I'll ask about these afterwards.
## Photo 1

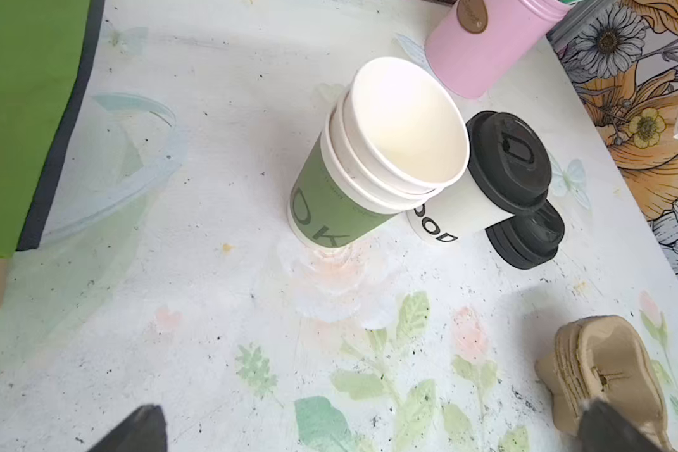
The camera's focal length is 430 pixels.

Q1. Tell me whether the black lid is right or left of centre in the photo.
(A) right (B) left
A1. A

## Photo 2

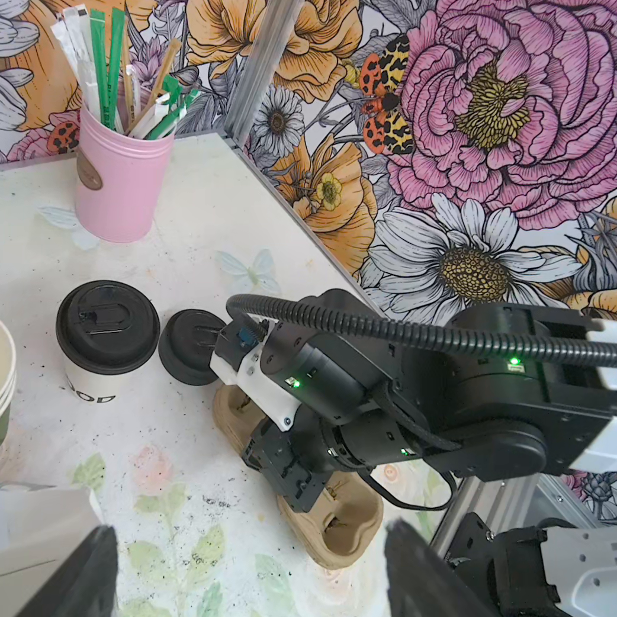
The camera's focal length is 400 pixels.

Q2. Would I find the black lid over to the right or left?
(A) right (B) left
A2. B

